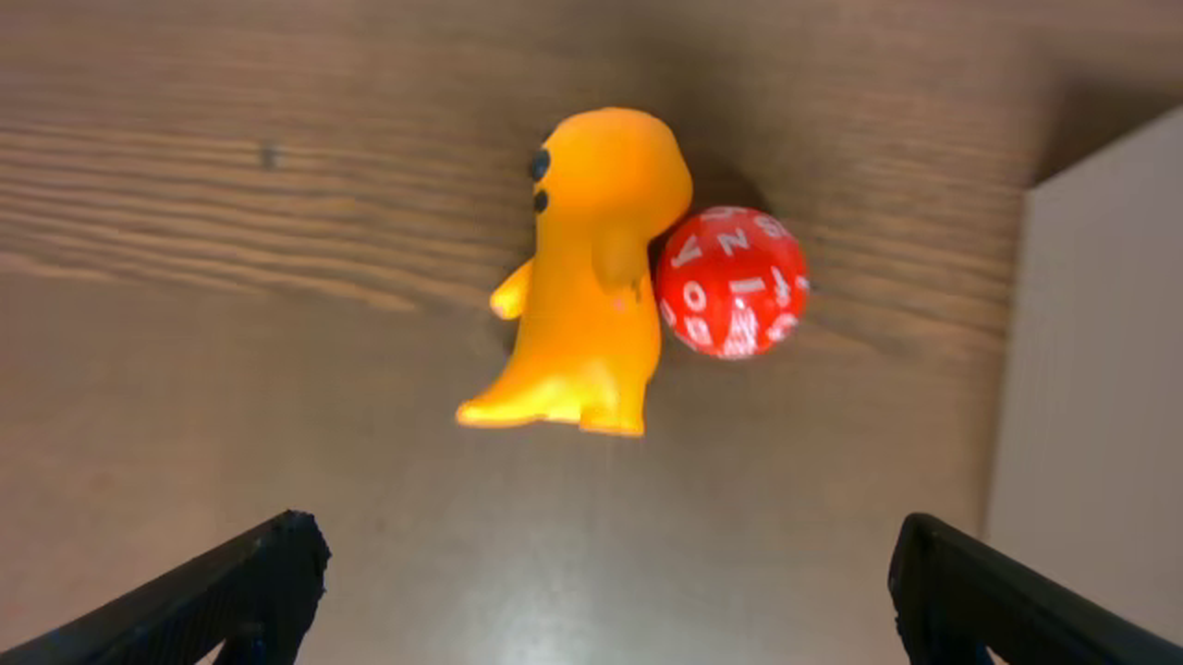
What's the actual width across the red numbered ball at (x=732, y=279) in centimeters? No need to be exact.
6
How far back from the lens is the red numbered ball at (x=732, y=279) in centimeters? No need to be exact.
23
